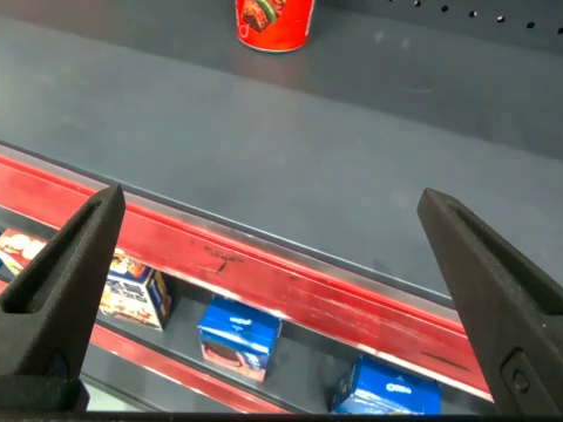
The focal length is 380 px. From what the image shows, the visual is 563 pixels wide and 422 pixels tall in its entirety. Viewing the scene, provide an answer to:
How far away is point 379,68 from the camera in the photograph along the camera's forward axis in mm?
304

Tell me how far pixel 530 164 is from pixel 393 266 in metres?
0.13

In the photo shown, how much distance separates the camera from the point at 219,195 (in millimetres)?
210

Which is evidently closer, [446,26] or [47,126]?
[47,126]

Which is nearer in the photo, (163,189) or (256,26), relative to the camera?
(163,189)

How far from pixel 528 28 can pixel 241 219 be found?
32.9 centimetres

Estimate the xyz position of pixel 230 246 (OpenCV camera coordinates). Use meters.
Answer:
(-0.028, 0.019, 0.204)

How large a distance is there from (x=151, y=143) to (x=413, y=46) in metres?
0.23

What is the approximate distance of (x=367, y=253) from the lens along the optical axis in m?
0.20

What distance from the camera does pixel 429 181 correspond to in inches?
9.20

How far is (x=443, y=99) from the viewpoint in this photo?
286 mm

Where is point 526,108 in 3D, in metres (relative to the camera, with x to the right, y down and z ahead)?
(0.174, -0.073, 0.288)

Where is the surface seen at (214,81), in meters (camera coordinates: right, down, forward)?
(-0.049, -0.094, 0.275)

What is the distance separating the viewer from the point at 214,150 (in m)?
0.23

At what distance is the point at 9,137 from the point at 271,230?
0.570 feet

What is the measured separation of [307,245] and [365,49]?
0.20 metres

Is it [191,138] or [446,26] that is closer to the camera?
[191,138]

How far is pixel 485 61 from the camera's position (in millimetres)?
322

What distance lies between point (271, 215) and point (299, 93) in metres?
0.11

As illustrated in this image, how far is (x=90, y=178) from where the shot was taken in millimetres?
210

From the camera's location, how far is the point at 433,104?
28.1cm
